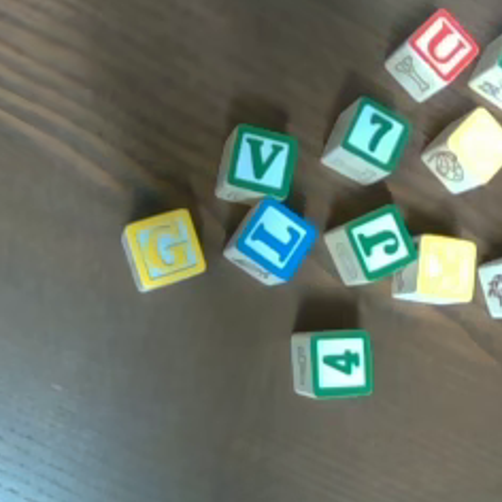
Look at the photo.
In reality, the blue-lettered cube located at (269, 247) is 1.3 in wide.
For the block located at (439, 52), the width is 1.6 in.
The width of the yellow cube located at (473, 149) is 1.6 in.
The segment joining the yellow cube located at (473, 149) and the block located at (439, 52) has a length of 2.1 in.
